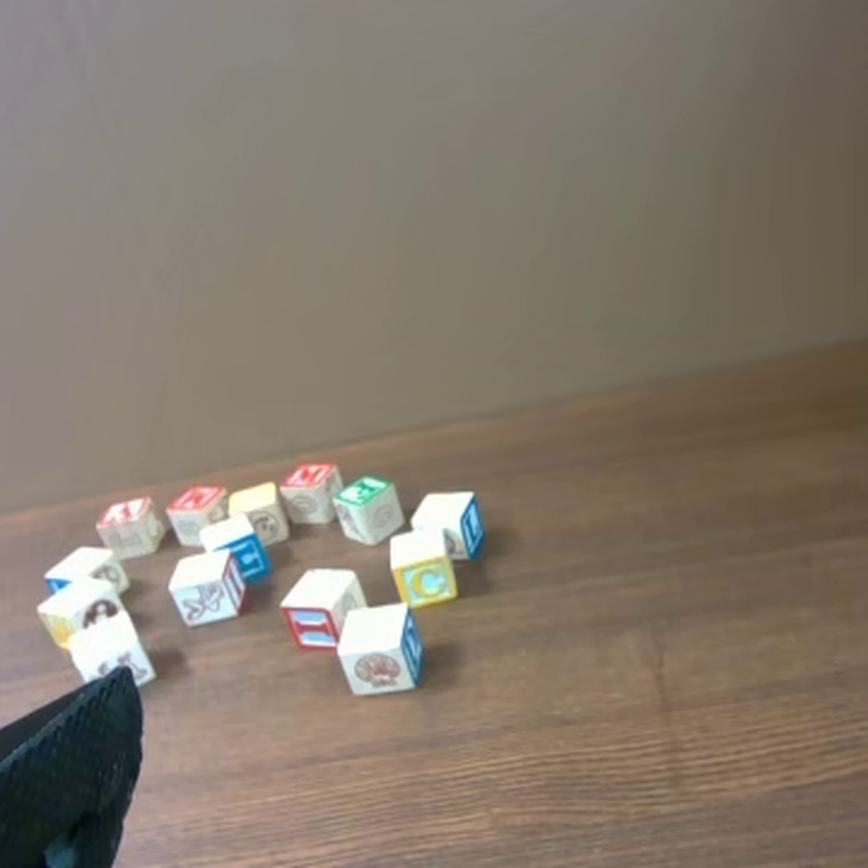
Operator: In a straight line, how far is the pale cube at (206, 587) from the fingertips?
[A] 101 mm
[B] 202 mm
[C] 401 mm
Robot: [C] 401 mm
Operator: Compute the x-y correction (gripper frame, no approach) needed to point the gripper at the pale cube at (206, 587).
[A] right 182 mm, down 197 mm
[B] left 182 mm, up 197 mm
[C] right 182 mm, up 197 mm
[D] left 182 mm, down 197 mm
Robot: [D] left 182 mm, down 197 mm
